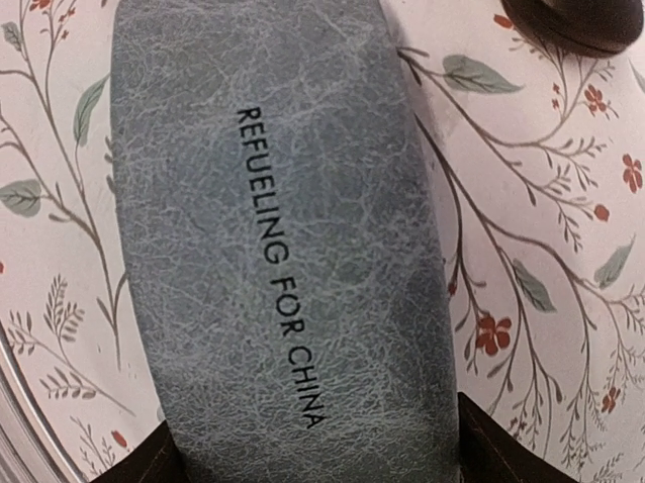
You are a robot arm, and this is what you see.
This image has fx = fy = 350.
Measured in 3D, the distance from the spot at pixel (188,381) to the spot at pixel (152,66) is 2.6 inches.
The depth at the spot at pixel (241,203) is 2.5 inches.
From where the picture was taken, the spot at pixel (517,268) is about 4.1 inches away.
